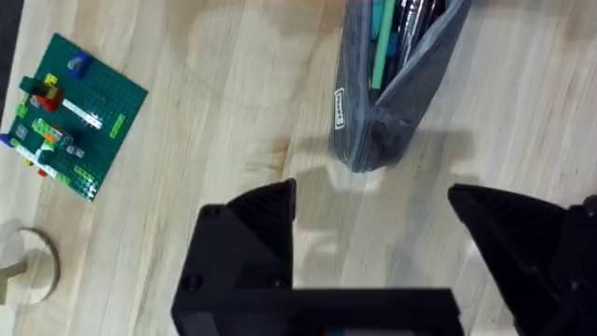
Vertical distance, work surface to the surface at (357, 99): 94mm
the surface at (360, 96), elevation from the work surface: 97mm
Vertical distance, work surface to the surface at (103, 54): 0mm
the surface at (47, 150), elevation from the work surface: 45mm
